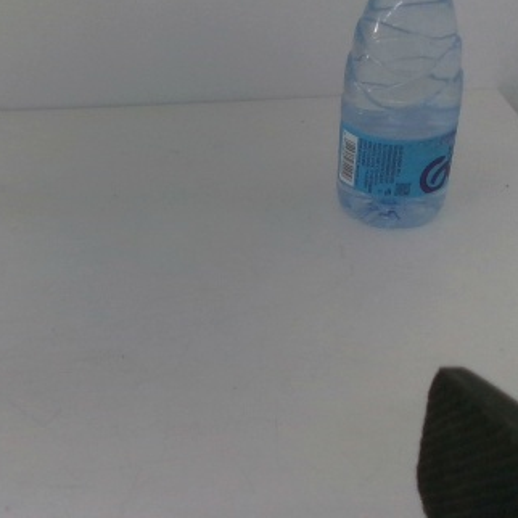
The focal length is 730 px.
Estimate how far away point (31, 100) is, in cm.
64.5
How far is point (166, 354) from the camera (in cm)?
35.8
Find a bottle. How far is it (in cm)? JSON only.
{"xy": [404, 66], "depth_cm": 39.2}
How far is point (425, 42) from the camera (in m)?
0.387
